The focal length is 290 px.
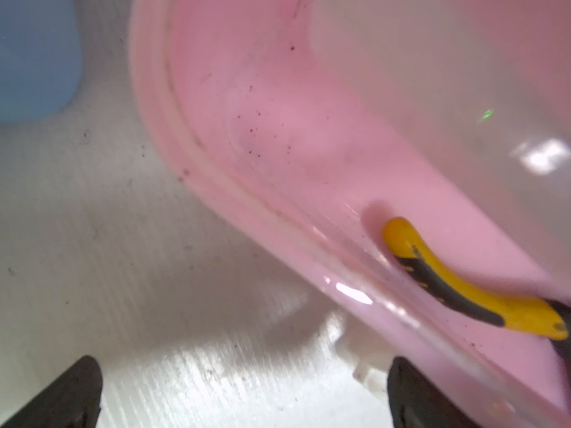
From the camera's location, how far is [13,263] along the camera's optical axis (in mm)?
94

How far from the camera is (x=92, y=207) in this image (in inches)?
3.88

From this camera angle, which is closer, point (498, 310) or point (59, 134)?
point (59, 134)

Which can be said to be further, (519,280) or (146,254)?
(519,280)

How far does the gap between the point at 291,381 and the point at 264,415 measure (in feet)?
0.056

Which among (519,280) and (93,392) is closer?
(93,392)

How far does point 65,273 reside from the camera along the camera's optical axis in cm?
9.8

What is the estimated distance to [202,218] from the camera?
109 millimetres

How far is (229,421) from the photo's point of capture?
119 millimetres

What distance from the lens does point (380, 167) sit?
116mm

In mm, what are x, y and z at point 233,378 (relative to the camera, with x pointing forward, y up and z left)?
(118, -62, 22)

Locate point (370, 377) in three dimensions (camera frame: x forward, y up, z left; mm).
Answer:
(133, -65, -35)

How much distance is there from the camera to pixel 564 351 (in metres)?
0.139

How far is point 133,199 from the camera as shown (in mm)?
102

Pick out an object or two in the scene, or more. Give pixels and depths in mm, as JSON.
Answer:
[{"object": "white latch", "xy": [364, 361], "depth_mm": 132}]

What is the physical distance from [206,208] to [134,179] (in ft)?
0.094

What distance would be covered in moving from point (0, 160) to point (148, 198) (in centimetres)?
5.3
